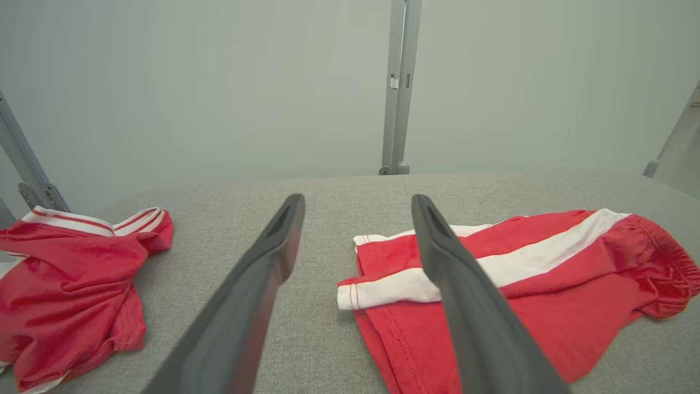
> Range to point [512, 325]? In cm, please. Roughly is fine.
Depth: 6cm.
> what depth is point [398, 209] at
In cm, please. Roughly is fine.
Approximately 38cm.
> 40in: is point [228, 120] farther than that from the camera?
No.
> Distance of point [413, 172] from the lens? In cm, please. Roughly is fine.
It's roughly 85cm from the lens.
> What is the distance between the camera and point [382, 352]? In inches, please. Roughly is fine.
The camera is 8in from point [382, 352].
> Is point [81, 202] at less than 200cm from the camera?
Yes.
